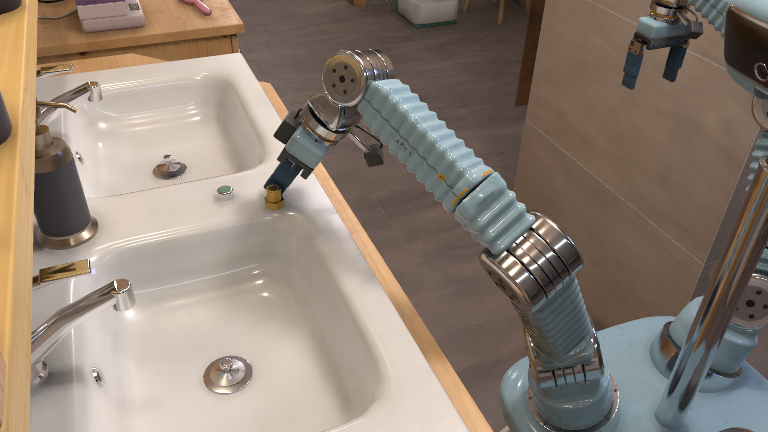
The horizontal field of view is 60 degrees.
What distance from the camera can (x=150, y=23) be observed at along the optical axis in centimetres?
181.7

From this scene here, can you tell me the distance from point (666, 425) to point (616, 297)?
0.851m

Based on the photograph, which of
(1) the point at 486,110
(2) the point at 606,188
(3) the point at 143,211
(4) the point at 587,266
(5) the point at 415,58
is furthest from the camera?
(5) the point at 415,58

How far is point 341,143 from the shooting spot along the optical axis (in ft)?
9.851

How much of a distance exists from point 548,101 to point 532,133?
0.498ft

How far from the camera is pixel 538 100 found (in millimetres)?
2153

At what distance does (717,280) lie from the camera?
98.7cm

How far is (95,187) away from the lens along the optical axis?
44.83 inches

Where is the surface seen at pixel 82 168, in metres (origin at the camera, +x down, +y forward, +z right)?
(-0.082, 1.133, -0.518)

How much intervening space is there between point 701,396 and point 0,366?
1.222m

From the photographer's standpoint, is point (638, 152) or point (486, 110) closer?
point (638, 152)

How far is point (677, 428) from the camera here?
3.842 feet

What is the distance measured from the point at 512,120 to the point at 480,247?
3.393ft

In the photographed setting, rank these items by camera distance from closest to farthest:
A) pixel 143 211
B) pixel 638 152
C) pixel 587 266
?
1. pixel 143 211
2. pixel 638 152
3. pixel 587 266

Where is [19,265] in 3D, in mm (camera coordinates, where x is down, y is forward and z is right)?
(32, 424, -234)

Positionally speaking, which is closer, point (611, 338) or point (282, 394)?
point (282, 394)

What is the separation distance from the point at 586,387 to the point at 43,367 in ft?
2.637

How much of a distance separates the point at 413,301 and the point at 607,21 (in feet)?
3.382

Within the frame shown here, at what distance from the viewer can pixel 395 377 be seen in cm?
71.7

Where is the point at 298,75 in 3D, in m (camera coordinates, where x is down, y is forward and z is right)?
(-0.763, 3.586, -0.465)

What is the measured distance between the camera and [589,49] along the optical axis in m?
1.869

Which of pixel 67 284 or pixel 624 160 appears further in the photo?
pixel 624 160

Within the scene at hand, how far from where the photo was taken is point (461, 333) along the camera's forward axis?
2064 millimetres
